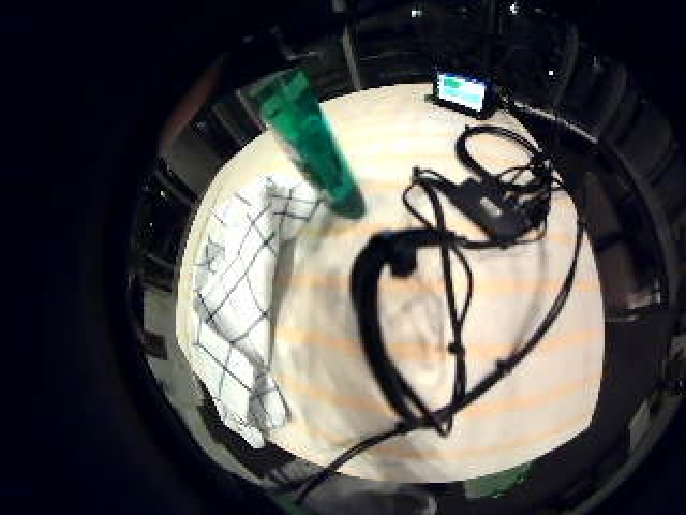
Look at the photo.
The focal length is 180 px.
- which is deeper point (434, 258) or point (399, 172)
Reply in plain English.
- point (399, 172)
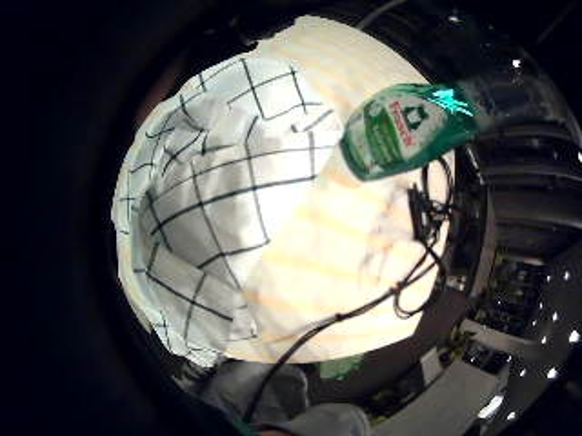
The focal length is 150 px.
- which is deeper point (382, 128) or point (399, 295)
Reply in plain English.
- point (399, 295)
